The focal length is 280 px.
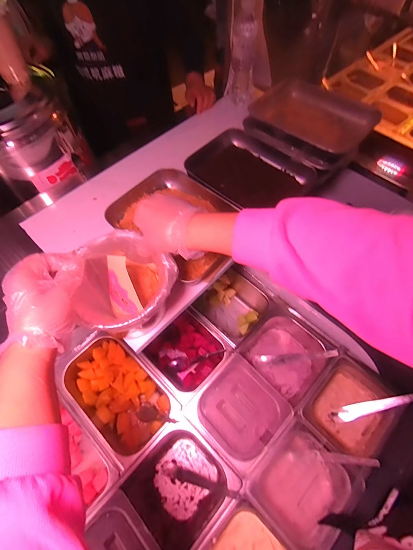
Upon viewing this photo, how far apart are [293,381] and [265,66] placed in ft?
2.664

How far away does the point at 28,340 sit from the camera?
0.275 metres

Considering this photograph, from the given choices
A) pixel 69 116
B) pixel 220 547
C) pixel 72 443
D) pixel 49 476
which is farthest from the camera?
pixel 69 116

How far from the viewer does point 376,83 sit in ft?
3.776

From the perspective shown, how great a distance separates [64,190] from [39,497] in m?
0.682

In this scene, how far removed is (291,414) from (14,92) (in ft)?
3.064

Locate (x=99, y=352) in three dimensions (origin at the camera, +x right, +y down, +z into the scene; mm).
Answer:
(-258, 187, 666)

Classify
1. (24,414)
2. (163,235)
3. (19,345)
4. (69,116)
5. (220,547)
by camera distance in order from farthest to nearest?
(69,116) > (220,547) > (163,235) > (19,345) > (24,414)

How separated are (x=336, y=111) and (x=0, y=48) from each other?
737 millimetres

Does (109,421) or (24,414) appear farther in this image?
(109,421)

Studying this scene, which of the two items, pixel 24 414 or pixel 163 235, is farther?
pixel 163 235

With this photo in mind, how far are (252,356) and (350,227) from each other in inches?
20.50

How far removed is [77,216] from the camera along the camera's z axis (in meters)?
0.620

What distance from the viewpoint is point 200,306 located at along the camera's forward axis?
2.501 feet

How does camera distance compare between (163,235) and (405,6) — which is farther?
(405,6)

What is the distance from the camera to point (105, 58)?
30.85 inches

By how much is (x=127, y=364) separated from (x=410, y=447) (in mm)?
597

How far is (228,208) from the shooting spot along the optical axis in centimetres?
57.7

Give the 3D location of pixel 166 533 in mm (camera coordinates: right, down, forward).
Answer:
(-78, 507, 543)

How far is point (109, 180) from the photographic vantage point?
25.74 inches

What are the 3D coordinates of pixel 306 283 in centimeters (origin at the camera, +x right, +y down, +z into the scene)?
(10.2, 0.9, 28.4)

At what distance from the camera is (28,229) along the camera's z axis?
0.602m

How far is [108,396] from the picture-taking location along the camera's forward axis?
0.624 m
